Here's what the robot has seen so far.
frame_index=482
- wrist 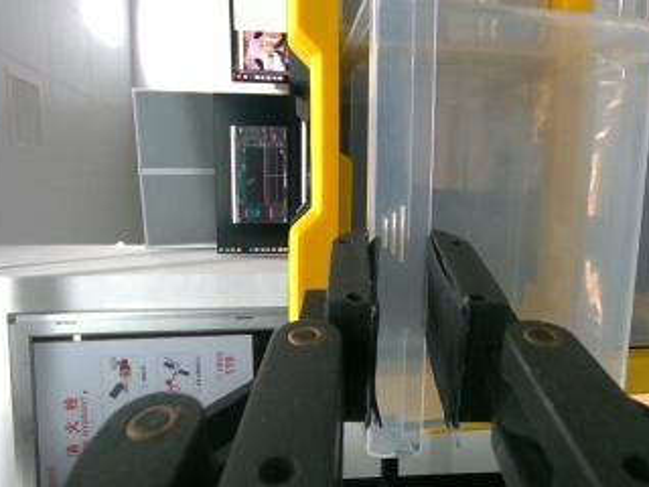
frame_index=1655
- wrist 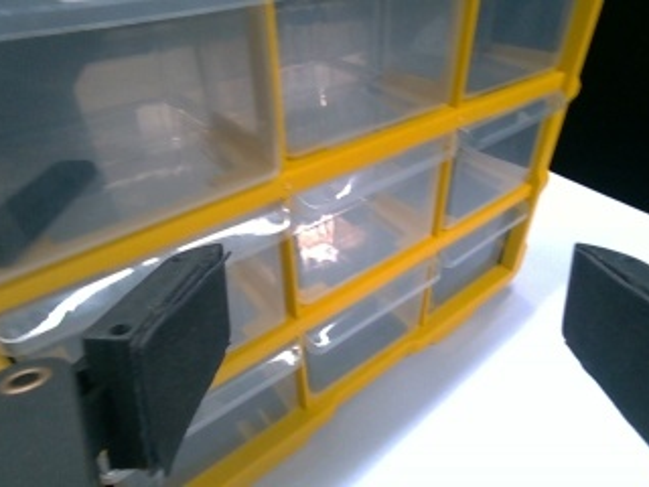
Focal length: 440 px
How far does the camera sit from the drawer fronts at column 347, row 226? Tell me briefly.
Around 0.25 meters.

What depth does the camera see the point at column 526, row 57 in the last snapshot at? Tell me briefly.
Looks like 0.28 meters.

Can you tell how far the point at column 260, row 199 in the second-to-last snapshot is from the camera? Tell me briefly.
About 1.64 meters.

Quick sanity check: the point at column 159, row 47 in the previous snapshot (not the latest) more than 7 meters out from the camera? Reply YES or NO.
NO

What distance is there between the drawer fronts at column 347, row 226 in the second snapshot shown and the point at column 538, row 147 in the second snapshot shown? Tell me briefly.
Approximately 0.20 meters.

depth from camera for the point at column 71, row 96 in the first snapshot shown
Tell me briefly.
Looks like 2.89 meters.

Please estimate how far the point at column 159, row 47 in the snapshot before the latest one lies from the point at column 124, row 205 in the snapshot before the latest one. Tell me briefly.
roughly 1.26 meters

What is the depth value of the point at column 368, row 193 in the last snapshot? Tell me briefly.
Approximately 0.23 meters.

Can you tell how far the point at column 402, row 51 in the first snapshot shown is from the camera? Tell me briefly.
About 0.09 meters.

